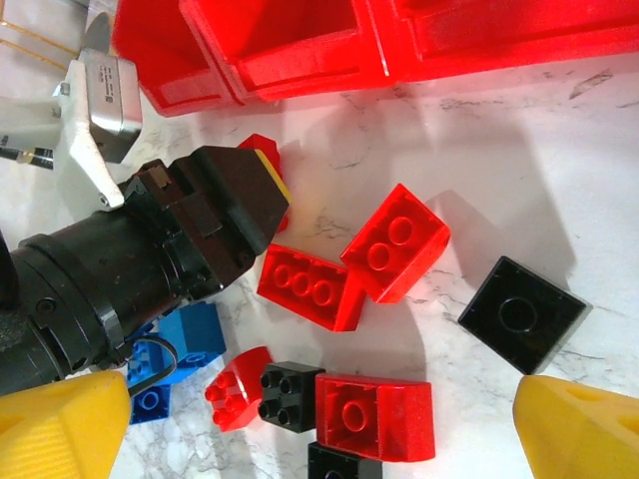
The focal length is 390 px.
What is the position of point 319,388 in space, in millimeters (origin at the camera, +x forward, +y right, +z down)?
(199, 0, 74)

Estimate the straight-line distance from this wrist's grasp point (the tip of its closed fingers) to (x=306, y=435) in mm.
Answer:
152

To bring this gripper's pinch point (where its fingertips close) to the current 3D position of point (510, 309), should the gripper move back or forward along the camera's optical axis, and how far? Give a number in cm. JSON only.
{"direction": "forward", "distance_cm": 5.0}

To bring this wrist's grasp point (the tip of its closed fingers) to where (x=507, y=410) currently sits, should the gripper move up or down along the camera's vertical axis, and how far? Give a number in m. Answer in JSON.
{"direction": "down", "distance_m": 0.032}

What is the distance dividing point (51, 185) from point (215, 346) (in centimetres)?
57.0

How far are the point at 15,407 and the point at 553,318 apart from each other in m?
0.149

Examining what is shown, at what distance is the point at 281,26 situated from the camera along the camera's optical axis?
26.0 centimetres

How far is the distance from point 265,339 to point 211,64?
0.590ft

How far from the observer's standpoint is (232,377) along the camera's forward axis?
0.245m

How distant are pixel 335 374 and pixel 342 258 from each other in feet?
0.206

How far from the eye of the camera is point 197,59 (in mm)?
340

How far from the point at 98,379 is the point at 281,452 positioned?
0.598 ft

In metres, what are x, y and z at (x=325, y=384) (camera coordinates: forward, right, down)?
(0.193, 0.003, 0.070)

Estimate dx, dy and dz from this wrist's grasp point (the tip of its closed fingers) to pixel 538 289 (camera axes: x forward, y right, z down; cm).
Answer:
(4.4, 7.6, -1.9)

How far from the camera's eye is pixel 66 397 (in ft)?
0.249

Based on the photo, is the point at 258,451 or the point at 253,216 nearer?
the point at 253,216

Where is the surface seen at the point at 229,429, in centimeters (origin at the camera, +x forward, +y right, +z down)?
(24.6, -5.7, 11.8)

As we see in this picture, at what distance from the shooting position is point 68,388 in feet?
0.263

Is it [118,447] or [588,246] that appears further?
[588,246]

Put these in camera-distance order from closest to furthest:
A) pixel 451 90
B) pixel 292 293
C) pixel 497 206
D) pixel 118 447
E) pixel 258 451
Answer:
pixel 118 447, pixel 497 206, pixel 451 90, pixel 292 293, pixel 258 451

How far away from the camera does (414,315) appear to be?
0.627ft

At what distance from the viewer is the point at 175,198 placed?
174 millimetres

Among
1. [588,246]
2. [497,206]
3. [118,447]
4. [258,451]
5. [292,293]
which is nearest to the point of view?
[118,447]

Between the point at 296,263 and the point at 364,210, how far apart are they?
4.9cm

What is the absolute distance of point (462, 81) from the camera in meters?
0.191

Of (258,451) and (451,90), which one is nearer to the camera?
(451,90)

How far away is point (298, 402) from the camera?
0.684ft
